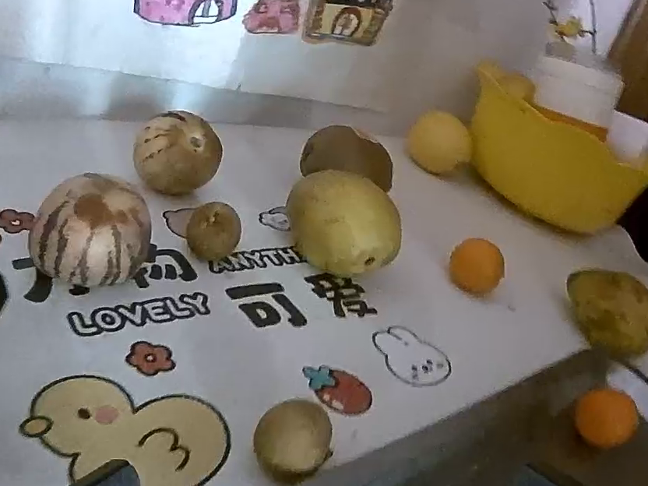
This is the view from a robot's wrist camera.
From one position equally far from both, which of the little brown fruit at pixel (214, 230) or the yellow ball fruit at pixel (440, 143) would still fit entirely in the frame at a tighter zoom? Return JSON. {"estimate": "the little brown fruit"}
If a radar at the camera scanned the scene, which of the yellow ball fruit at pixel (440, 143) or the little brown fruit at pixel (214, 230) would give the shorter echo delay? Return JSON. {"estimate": "the little brown fruit"}
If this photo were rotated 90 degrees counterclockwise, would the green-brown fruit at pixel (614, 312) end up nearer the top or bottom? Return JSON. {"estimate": "top"}
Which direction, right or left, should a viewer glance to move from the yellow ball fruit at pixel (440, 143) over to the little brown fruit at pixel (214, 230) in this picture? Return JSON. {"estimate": "left"}
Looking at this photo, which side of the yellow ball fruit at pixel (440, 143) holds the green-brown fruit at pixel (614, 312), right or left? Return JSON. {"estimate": "right"}
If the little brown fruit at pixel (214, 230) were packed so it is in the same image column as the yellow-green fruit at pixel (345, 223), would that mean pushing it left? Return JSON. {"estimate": "no"}
